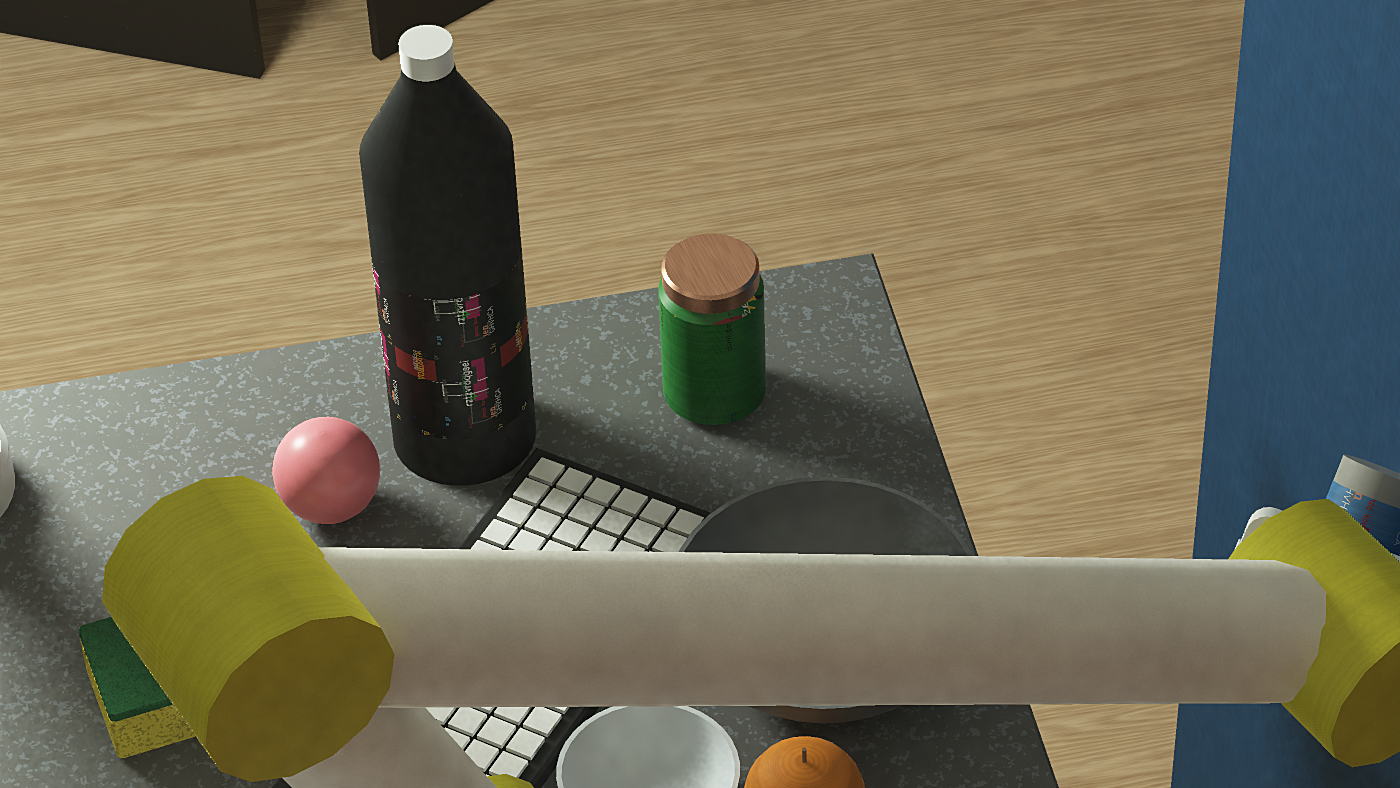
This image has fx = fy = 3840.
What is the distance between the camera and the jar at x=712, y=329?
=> Roughly 2.29 m
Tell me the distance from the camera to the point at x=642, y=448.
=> Roughly 2.34 m
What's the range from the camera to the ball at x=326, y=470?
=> Roughly 2.26 m
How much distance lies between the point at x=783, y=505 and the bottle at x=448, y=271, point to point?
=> Roughly 0.24 m
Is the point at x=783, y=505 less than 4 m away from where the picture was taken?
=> Yes
